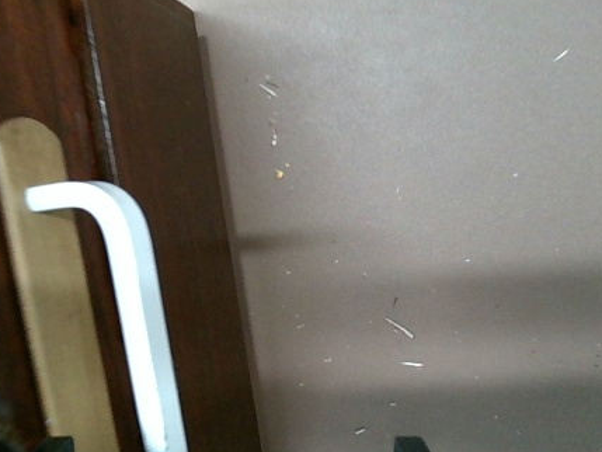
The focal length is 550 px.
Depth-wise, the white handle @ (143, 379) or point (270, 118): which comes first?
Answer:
The white handle @ (143, 379)
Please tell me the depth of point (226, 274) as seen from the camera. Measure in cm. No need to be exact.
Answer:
Approximately 30 cm
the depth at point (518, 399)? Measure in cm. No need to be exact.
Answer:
Approximately 28 cm
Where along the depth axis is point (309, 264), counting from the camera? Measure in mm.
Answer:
Approximately 298 mm
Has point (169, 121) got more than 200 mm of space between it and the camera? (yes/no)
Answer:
Yes
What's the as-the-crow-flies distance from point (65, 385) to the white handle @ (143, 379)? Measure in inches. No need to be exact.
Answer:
Approximately 1 in
